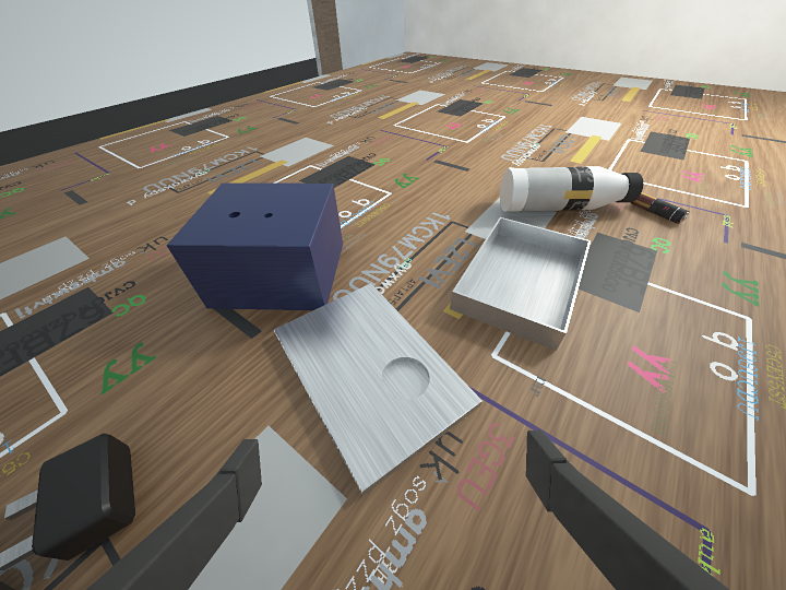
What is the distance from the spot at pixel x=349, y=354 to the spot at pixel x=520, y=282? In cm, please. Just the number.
15.6
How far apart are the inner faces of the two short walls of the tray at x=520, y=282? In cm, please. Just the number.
11.4
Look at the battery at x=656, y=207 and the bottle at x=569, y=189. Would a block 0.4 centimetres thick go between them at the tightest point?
Yes
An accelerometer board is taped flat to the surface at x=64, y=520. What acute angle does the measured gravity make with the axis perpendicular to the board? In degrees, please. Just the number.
2
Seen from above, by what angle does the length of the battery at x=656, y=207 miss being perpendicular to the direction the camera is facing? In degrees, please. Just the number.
57
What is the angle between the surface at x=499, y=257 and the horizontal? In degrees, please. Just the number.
0
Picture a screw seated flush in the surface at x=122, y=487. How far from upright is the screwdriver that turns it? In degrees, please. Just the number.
90
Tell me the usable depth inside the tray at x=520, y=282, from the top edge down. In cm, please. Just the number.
1.8
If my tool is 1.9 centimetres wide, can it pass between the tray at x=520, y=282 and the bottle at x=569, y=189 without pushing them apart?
Yes
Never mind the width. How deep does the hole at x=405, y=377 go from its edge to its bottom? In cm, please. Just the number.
0.5
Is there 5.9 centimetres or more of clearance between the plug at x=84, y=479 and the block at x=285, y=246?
Yes
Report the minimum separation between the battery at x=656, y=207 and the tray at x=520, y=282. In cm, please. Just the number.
12.3
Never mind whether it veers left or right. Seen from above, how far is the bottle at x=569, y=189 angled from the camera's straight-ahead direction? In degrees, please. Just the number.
89
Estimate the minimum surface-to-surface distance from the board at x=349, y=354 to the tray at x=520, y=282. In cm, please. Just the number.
3.9
